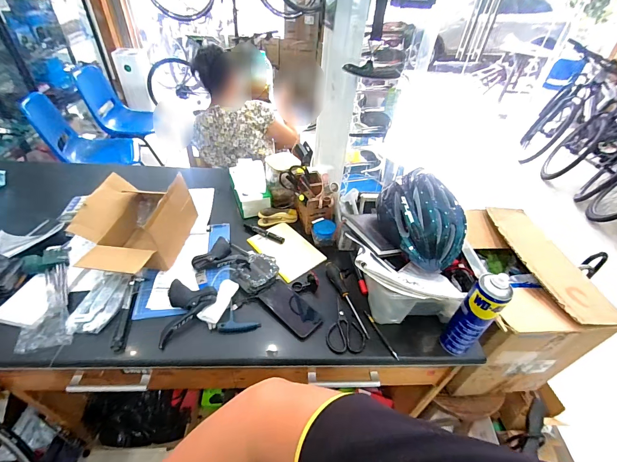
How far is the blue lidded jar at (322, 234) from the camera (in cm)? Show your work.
Edge pixels: (324, 219), (324, 246)
True size across the line of sight ≈ 8.3 cm
Apparent size = 246 - 219 = 27 px
Focal length ≈ 310 px
Depth = focal length * true size / apparent size = 310 * 8.3 / 27 = 95.3 cm
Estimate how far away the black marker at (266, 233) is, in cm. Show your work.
Edge pixels: (243, 225), (284, 241)
True size across the line of sight ≈ 13.6 cm
Apparent size = sqrt((284 - 243)^2 + (241 - 225)^2) = 44 px
Depth = focal length * true size / apparent size = 310 * 13.6 / 44 = 95.8 cm
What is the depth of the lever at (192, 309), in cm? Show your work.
Edge pixels: (177, 279), (162, 350)
True size across the line of sight ≈ 17.0 cm
Apparent size = sqrt((177 - 162)^2 + (350 - 279)^2) = 73 px
Depth = focal length * true size / apparent size = 310 * 17.0 / 73 = 72.2 cm
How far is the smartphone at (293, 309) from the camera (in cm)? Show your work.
Edge pixels: (268, 286), (315, 331)
True size across the line of sight ≈ 16.0 cm
Apparent size = sqrt((315 - 268)^2 + (331 - 286)^2) = 65 px
Depth = focal length * true size / apparent size = 310 * 16.0 / 65 = 76.3 cm
